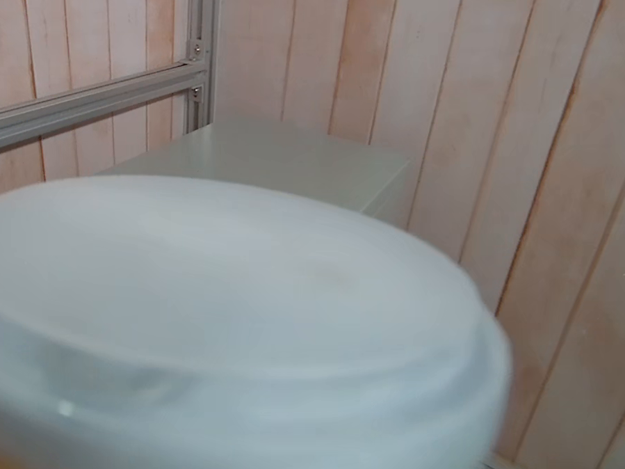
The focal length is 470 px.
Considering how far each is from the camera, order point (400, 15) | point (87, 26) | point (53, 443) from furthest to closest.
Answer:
point (400, 15)
point (87, 26)
point (53, 443)

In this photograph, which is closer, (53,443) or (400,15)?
(53,443)

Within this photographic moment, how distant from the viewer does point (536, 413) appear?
72.9 centimetres

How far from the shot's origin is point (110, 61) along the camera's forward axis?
548 millimetres

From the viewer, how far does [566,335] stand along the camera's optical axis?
67.6 cm

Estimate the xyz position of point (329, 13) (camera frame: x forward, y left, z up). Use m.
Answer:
(0.618, -0.020, 0.269)

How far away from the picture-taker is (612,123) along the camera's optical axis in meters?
0.57

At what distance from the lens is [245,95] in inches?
27.83

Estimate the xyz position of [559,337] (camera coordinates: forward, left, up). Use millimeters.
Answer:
(680, -270, -105)

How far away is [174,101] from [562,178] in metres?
0.49

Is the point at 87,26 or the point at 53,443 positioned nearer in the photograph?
the point at 53,443

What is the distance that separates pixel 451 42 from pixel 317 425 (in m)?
0.60

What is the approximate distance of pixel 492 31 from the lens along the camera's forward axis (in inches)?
22.42

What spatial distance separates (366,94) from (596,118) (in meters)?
0.23

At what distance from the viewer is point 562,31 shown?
0.55 m

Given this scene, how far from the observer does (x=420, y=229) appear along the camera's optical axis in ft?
2.27

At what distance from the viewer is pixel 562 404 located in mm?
712

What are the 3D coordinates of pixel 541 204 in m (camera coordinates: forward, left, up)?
(0.626, -0.240, 0.037)

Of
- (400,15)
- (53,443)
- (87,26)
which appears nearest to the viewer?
(53,443)

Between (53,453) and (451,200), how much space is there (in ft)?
2.14

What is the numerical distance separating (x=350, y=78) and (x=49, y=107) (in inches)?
15.27

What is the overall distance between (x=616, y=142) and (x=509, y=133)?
0.09m
